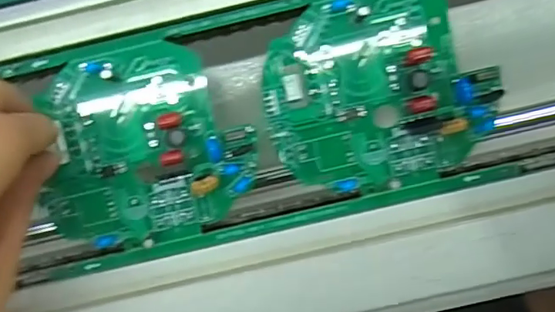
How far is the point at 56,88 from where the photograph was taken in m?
0.21

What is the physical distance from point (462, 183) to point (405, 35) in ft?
0.22

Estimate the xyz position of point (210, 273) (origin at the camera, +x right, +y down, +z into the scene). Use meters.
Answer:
(-0.029, 0.049, 0.212)

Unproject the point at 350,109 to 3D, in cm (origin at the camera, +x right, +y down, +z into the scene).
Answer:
(3.1, -2.0, 21.8)

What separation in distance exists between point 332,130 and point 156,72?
0.08 m

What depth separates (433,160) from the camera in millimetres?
222

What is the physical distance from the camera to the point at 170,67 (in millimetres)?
210

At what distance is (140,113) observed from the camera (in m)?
0.21

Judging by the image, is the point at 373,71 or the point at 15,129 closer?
the point at 15,129

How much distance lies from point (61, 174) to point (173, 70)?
66mm

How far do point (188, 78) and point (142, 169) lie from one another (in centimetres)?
4.4

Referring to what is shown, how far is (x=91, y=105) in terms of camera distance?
8.29 inches

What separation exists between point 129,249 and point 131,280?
14mm

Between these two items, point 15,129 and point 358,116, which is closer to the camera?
point 15,129

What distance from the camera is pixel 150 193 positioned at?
0.22 metres

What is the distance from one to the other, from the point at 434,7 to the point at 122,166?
14.7 centimetres

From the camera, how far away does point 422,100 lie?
0.699ft

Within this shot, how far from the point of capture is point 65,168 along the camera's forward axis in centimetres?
21.2

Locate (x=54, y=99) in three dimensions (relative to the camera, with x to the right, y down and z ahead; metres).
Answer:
(-0.095, -0.024, 0.208)

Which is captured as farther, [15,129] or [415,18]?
[415,18]

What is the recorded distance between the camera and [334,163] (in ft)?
0.72
